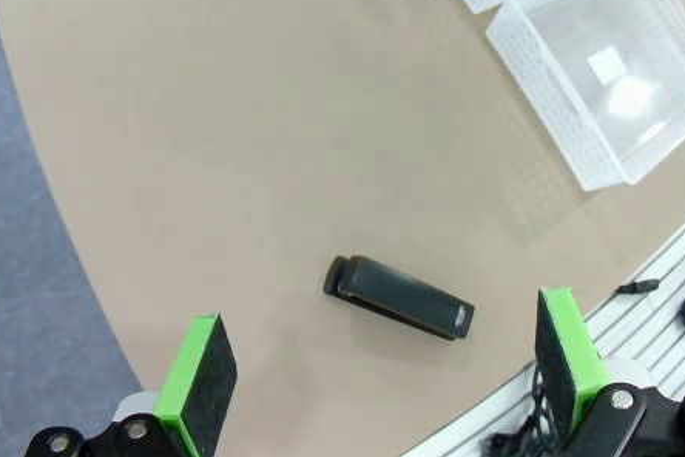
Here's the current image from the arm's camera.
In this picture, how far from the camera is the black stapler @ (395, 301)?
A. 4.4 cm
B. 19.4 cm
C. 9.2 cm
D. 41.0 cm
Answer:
D
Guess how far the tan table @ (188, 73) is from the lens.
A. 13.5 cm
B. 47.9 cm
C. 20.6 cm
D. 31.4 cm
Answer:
B
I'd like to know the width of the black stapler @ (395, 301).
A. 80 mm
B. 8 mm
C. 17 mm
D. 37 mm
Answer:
D
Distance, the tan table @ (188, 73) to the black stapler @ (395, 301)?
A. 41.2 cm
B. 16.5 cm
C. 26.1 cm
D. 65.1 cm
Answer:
C
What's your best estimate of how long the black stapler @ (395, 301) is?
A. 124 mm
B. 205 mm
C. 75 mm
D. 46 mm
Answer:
A
